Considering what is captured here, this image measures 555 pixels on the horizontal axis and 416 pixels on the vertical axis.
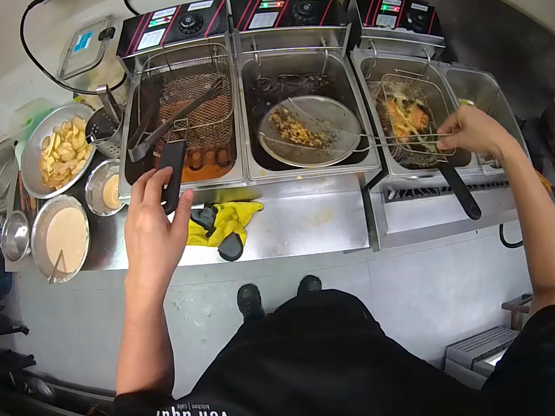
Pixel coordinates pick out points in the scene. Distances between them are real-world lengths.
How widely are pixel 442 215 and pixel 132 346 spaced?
0.763 metres

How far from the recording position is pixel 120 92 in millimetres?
552

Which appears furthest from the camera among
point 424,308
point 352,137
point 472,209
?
point 424,308

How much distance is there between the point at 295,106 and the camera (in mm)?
612

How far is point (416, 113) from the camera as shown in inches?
25.55

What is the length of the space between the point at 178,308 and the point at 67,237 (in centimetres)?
90.3

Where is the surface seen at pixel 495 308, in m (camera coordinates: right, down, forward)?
(1.580, 0.662, 1.371)

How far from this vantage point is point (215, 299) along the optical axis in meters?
1.368

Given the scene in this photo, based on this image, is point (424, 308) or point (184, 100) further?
point (424, 308)

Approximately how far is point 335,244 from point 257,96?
0.419 metres

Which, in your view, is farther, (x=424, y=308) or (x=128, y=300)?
(x=424, y=308)

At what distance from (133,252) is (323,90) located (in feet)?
1.967

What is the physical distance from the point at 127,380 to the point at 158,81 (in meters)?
0.591

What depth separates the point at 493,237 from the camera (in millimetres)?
1386

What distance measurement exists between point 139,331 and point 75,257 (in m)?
0.501

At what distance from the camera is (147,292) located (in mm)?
264

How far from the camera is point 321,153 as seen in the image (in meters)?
0.551

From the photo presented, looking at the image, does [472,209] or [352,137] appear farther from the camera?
[352,137]

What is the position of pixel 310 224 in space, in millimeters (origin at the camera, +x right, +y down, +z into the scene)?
(83, 42, 682)

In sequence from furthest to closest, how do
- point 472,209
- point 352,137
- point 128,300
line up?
point 352,137 → point 472,209 → point 128,300

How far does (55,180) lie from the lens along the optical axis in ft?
1.992

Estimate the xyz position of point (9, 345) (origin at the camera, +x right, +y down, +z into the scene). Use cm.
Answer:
(-218.2, 112.1, 117.9)

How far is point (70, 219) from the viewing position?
1.944 ft
